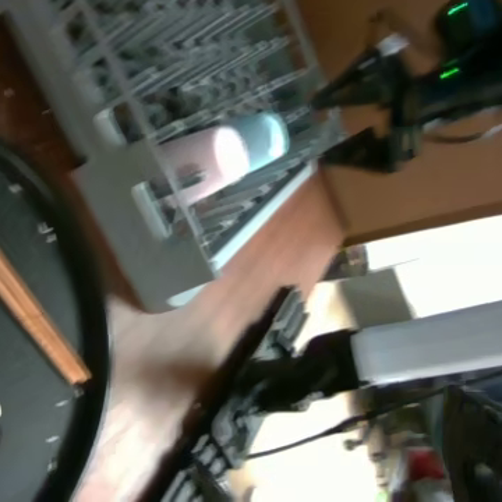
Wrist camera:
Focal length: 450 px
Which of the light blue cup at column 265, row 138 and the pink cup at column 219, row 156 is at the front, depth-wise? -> The pink cup.
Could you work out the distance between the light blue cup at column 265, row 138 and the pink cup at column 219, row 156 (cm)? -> 10.5cm.
